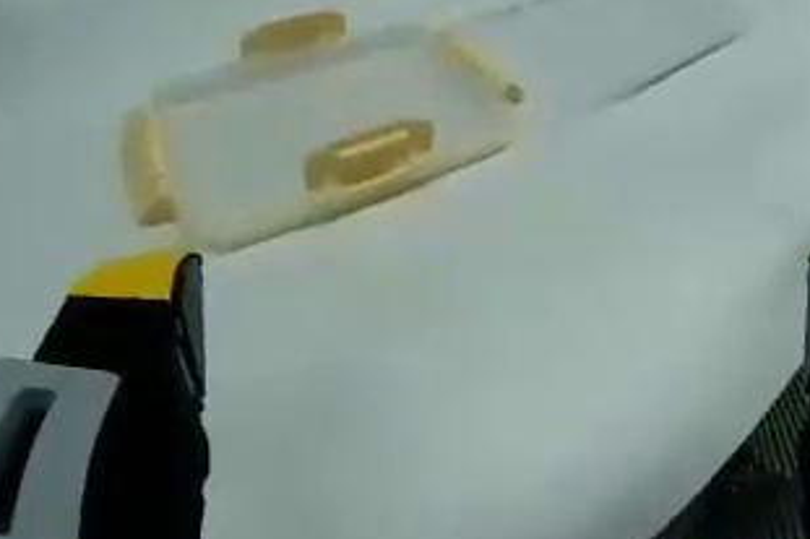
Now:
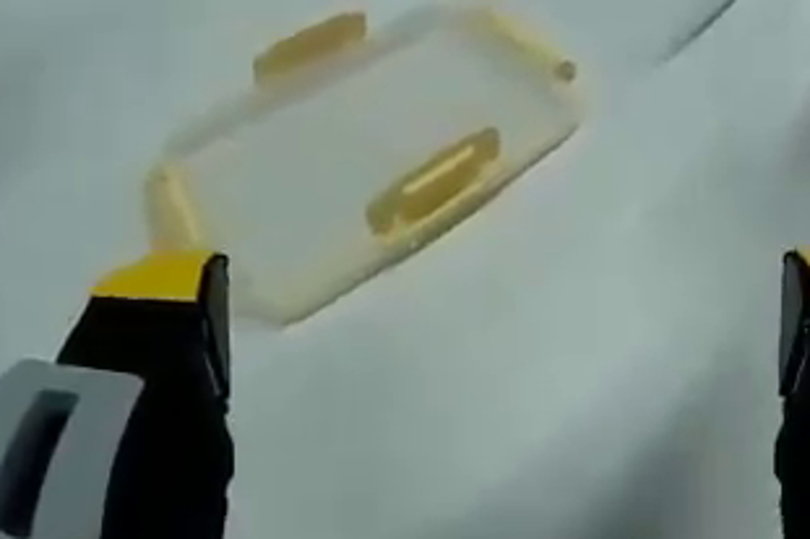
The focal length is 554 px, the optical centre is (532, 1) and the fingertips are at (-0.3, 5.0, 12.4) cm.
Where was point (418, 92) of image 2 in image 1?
[377, 89]
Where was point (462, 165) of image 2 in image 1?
[393, 144]
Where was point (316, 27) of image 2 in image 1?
[301, 17]
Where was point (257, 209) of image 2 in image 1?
[217, 158]
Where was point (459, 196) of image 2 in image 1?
[390, 174]
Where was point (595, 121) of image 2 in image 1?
[531, 141]
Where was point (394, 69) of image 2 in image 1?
[362, 68]
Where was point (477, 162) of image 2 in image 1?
[409, 147]
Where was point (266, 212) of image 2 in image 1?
[225, 161]
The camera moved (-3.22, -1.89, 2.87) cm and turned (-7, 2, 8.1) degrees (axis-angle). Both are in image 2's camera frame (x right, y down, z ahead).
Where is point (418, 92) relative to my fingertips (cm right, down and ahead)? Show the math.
In image 1: (377, 89)
Lens distortion: small
With the camera's turn undone = (377, 89) rotated by (7, -2, -8.1) degrees = (368, 43)
Parallax in x = 368 - 418 = -50 px
Pixels from centre = 368 - 532 = -164 px
Depth = (focal length · move right - pixels from centre · move ahead) / parallax = (554 · (-3.22) - (-164) · 2.87) / (-50) = (-1783.88 - (-470.68)) / (-50) = -1313.2 / (-50) = 26.3 cm
Right of the camera ≈ -5.6 cm
Down from the camera ≈ 4.4 cm
Offset = (right, down, depth) - fingertips = (-5.6, 4.4, 26.3) - (-0.3, 5.0, 12.4) = (-5.3, -0.6, 13.9) cm
Would the fingertips close on that exact spot? no
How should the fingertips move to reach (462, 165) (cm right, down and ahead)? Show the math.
In image 1: (393, 144)
Lens distortion: small
With the camera's turn undone = (393, 144) rotated by (7, -2, -8.1) degrees = (393, 94)
Parallax in y = 94 - 165 = -71 px
Pixels from centre = 94 - 1 = 93 px
Depth = (focal length · move down - pixels from centre · move ahead) / parallax = (554 · (-1.89) - 93 · 2.87) / (-71) = (-1047.06 - 266.91) / (-71) = -1313.97 / (-71) = 18.5 cm
Right of the camera ≈ -2.5 cm
Down from the camera ≈ 5.7 cm
Offset = (right, down, depth) - fingertips = (-2.5, 5.7, 18.5) - (-0.3, 5.0, 12.4) = (-2.2, 0.7, 6.1) cm
Would the fingertips close on that exact spot? no
